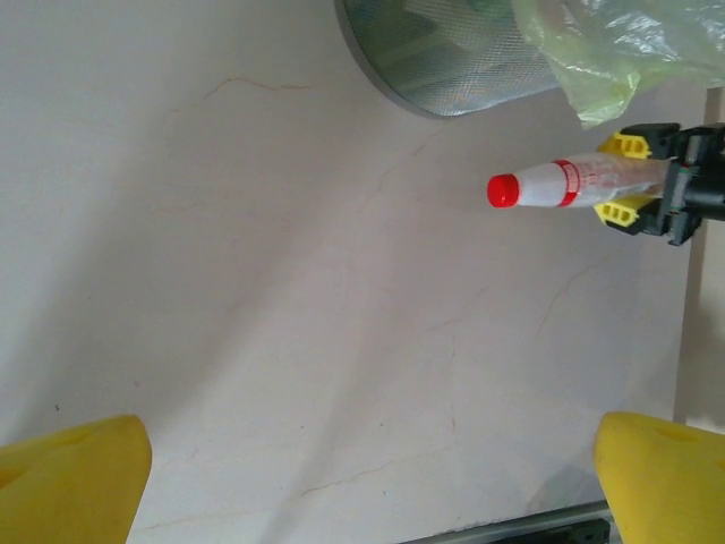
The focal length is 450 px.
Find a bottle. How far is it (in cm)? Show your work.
Position in the image: (582, 180)
Endpoints: (578, 154), (578, 206)
Apparent span = 206 − 154 = 52 px
True span ≈ 4.8 cm
Distance = focal length × true span ÷ apparent span = 450 × 4.8 ÷ 52 = 41.5 cm
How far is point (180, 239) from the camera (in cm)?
34.1
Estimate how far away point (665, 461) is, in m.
0.072
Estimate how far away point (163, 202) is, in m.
0.334
